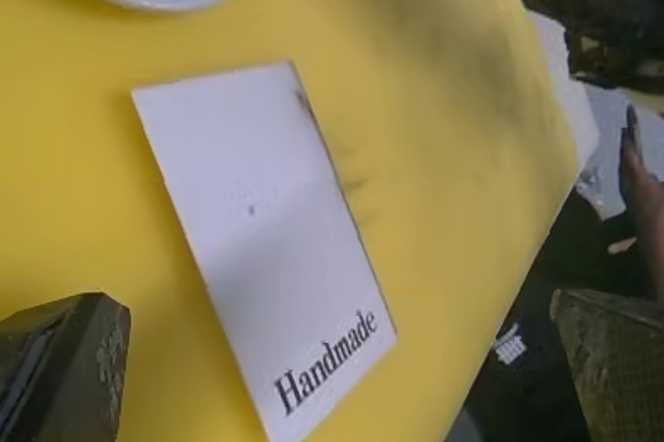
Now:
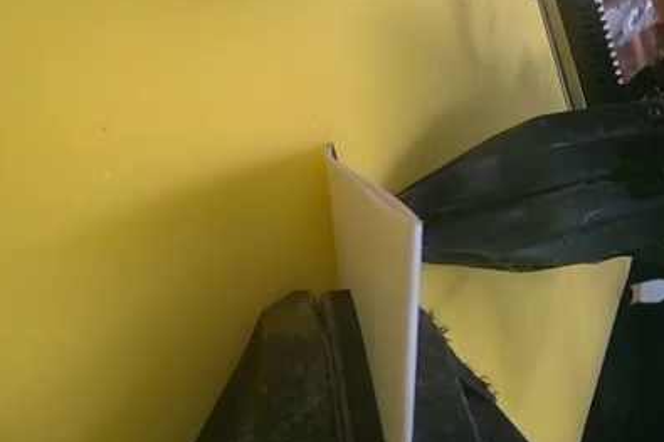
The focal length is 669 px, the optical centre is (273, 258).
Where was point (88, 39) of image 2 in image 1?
[61, 76]
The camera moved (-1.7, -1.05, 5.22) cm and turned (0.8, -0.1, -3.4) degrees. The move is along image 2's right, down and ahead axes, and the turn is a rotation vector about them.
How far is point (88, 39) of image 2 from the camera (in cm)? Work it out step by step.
In image 1: (61, 76)
Lens distortion: small
Corrected for the turn = (61, 76) rotated by (-0.8, 0.1, 3.4) degrees = (74, 74)
Parallax in y = 74 - 39 = 35 px
Pixels from centre = 74 - 258 = -184 px
Depth = (focal length * move down - pixels from centre * move ahead) / parallax = (669 * (-1.05) - (-184) * 5.22) / 35 = (-702.45 - (-960.48)) / 35 = 258.03 / 35 = 7.4 cm
